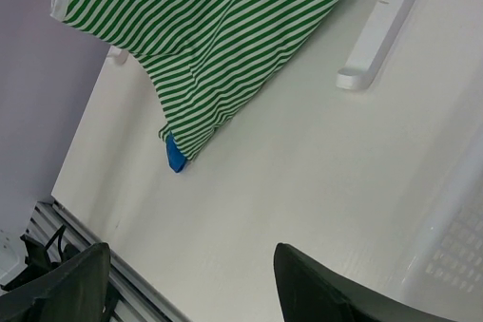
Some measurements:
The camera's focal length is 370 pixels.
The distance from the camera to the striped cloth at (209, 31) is 45.6 cm.
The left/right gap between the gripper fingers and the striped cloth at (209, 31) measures 2.0 cm right.
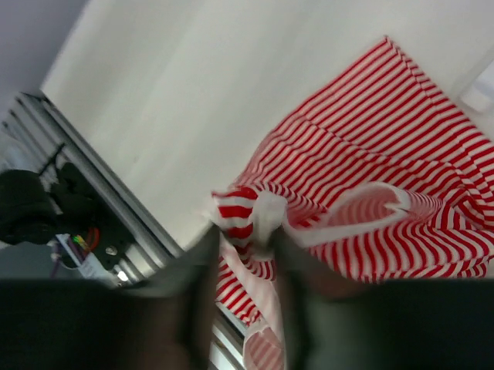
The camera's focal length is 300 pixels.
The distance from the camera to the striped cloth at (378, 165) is 31.4 cm.
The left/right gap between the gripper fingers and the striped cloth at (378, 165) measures 13.6 cm right.
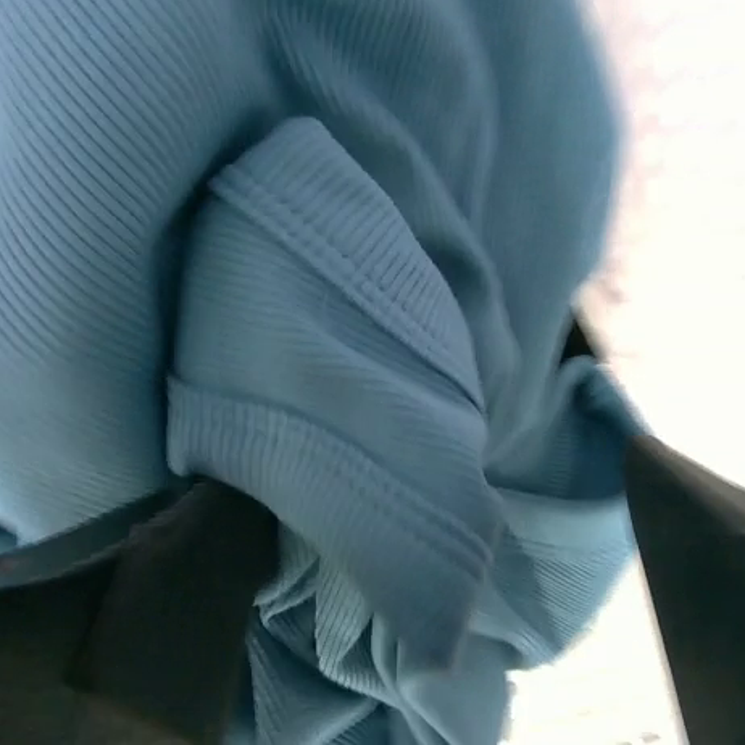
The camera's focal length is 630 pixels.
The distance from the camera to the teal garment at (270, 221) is 10.1 cm.
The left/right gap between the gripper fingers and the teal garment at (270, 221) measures 2.8 cm left.
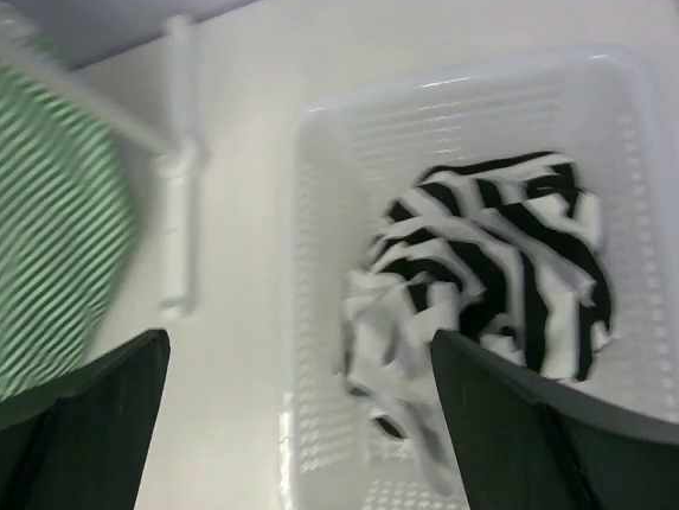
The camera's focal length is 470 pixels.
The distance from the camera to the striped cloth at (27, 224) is 45.5 cm.
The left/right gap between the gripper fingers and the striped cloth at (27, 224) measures 27.1 cm left.
